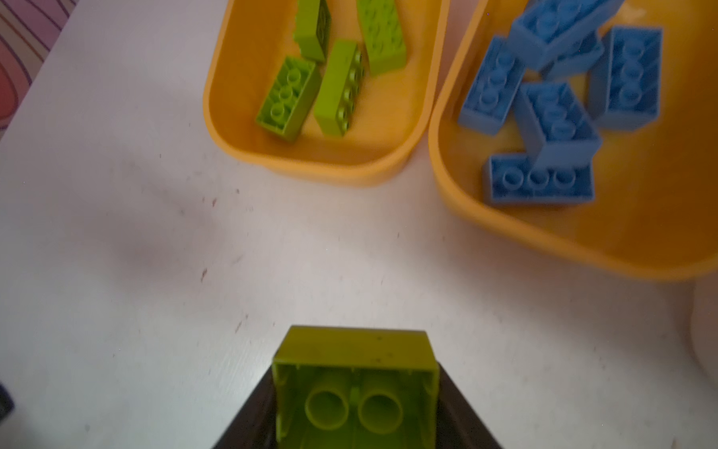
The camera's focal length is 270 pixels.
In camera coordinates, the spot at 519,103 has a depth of 20.0 centimetres.
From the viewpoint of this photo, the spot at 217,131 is 18.7 centimetres away.
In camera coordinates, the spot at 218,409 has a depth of 22.0 centimetres.
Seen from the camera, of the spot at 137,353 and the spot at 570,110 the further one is the spot at 137,353.
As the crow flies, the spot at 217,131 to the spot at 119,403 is 24.6 centimetres.
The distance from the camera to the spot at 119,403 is 23.4 centimetres.
